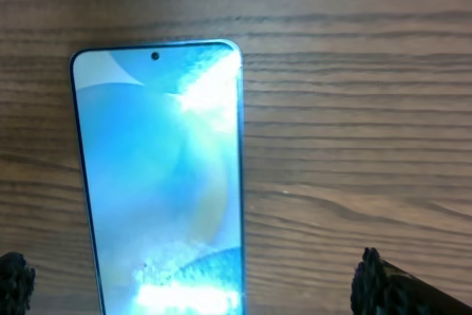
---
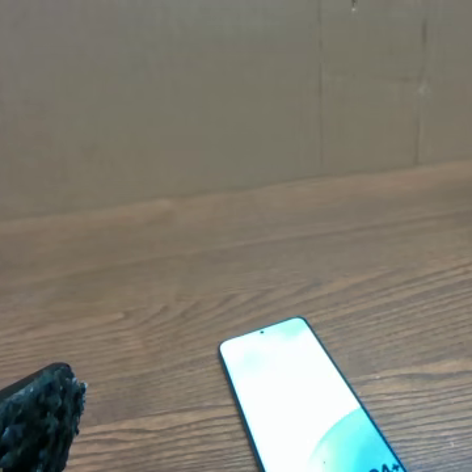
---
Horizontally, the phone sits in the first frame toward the left.
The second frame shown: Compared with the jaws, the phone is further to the right in the image.
